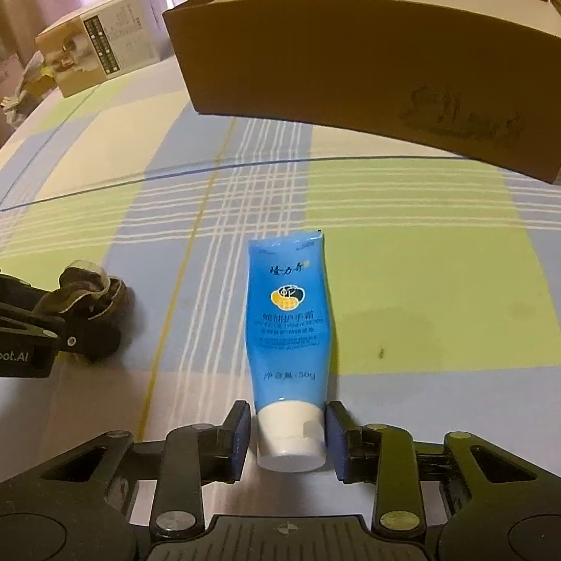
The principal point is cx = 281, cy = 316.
Compute the position of the blue hand cream tube relative to the camera in millimetres. Axis convention: x right, y down, z forward.
Answer: (-1, -4, 172)
